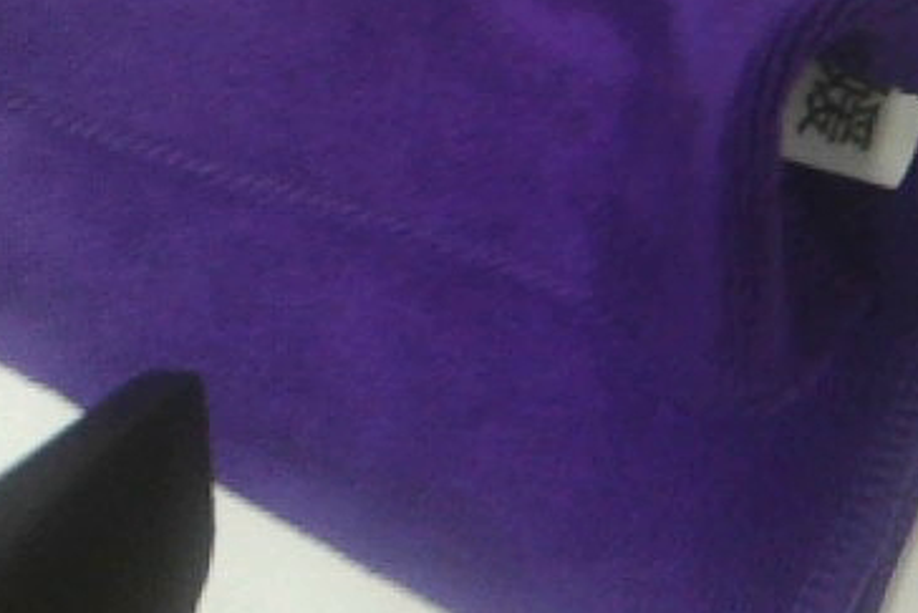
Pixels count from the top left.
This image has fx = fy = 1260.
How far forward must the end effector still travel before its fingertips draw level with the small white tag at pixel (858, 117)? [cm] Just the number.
5.0
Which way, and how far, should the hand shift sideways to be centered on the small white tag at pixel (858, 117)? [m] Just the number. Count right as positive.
0.033
